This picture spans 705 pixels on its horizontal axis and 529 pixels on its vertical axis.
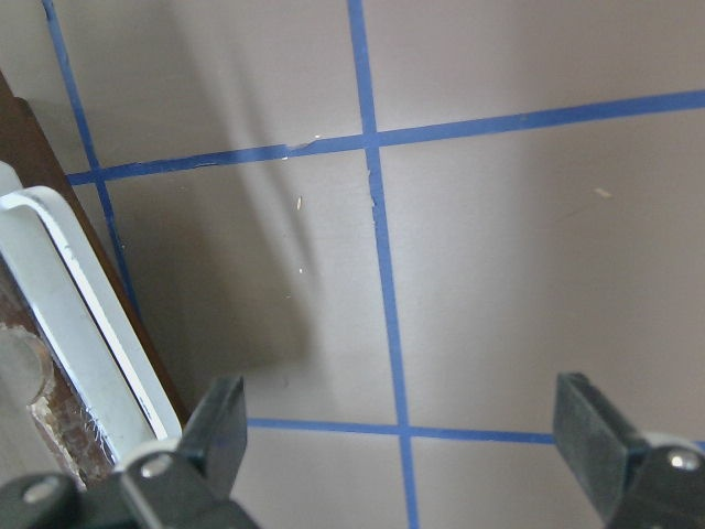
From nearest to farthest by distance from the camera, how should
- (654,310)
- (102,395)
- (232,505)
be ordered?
(232,505) < (102,395) < (654,310)

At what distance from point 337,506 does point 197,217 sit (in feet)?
0.942

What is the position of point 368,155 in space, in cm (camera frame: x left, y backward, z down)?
(-0.5, -35.0, -7.2)

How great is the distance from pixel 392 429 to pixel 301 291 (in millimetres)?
137

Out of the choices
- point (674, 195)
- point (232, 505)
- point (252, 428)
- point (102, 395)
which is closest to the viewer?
point (232, 505)

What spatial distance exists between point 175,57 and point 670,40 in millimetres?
313

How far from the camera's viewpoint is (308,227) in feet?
1.252

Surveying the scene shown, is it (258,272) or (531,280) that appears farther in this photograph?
(258,272)

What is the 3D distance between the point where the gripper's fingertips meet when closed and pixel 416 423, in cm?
27.4

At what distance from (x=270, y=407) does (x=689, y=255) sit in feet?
1.112

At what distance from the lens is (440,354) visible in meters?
0.387

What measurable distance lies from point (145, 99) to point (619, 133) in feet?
1.070

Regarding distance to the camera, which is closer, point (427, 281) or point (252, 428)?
point (427, 281)

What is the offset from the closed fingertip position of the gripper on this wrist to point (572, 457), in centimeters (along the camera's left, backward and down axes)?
(-4.3, 2.7, 1.1)

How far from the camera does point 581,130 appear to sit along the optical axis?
307mm

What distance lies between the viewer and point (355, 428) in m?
0.434

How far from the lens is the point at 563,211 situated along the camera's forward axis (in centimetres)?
32.6

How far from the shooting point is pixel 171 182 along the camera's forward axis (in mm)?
403

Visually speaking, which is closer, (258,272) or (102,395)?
(102,395)

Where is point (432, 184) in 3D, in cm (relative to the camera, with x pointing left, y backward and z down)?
(-4.7, -34.4, -5.2)

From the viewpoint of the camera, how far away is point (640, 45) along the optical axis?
28.3 centimetres

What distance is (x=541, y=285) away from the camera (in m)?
0.347

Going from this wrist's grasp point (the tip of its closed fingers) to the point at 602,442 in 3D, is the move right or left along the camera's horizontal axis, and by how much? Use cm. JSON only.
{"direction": "right", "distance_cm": 4.3}

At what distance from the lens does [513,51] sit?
0.991 feet

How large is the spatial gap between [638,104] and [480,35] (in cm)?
9.8

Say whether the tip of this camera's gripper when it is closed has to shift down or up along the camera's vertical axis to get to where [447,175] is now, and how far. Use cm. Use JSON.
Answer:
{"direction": "up", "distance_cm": 9.6}

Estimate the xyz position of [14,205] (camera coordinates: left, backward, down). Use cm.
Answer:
(17.1, -25.3, -2.8)
